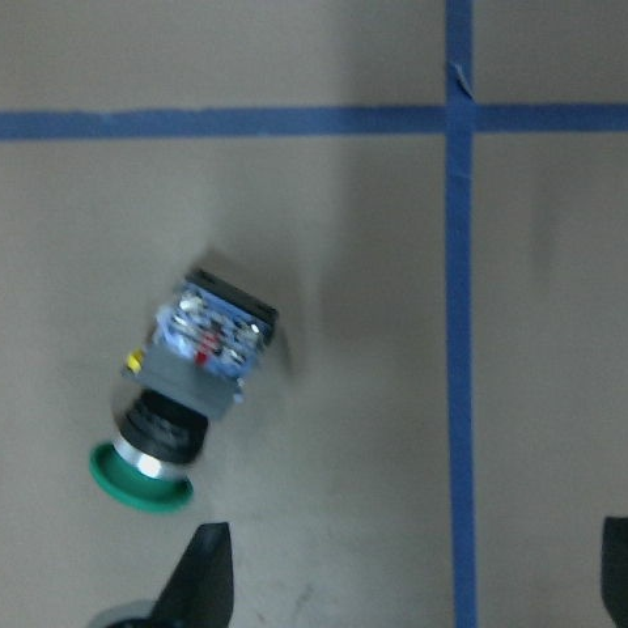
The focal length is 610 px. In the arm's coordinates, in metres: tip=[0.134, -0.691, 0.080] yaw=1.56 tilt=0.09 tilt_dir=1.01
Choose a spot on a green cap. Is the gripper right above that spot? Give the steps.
Green cap: at (118, 478)
Spot straight below the gripper: (382, 428)
Error right in the image ~ -0.094 m
Error up in the image ~ -0.004 m
Image right, in the arm's axes = (cos(yaw), sin(yaw)) = (cos(1.56), sin(1.56)) = (0.011, 1.000)
Image up, in the arm's axes = (-sin(yaw), cos(yaw)) = (-1.000, 0.011)
Move = error right * image right + error up * image up = -0.094 * (0.011, 1.000) + (-0.004) * (-1.000, 0.011) = (0.003, -0.094) m
Goal = tip + move = (0.134, -0.691) + (0.003, -0.094) = (0.137, -0.785) m
Distance to move = sqrt(0.003**2 + (-0.094)**2) = 0.094 m
Lined up (within 0.02 m)? 0.094 >= 0.02, so no
